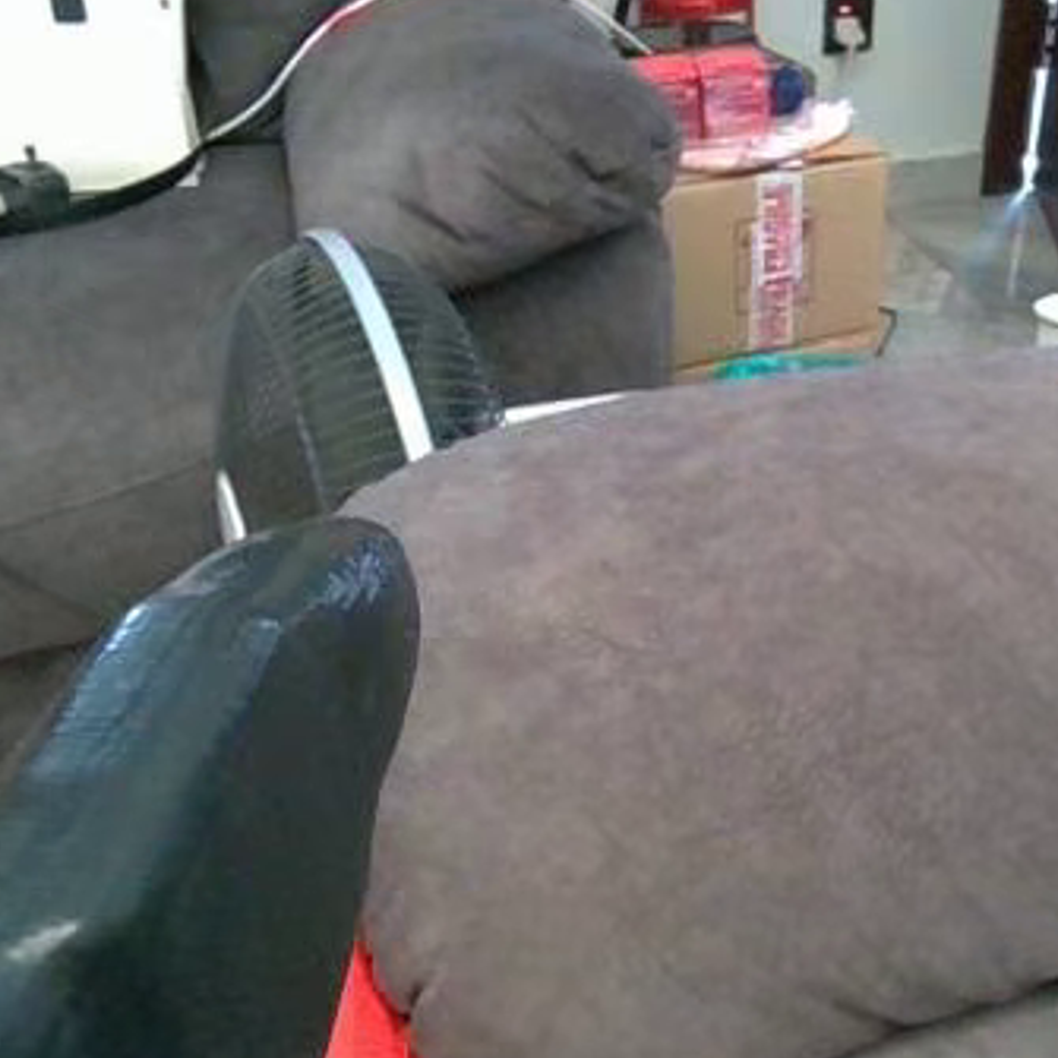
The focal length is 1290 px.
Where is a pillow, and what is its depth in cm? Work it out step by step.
Position in the image: (472, 131)
Opposite edges: (294, 201), (622, 62)
Apparent span = √((622 - 294)² + (201 - 62)²) = 356 px
Real span ≈ 26.0 cm
Depth = focal length · real span / apparent span = 1290 · 26.0 / 356 = 94.2 cm
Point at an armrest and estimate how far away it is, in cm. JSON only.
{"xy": [247, 731], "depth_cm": 6.8}
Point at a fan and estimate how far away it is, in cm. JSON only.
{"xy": [361, 377], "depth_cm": 65.8}
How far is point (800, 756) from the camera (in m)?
0.430
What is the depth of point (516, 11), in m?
1.036
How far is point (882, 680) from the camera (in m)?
0.442
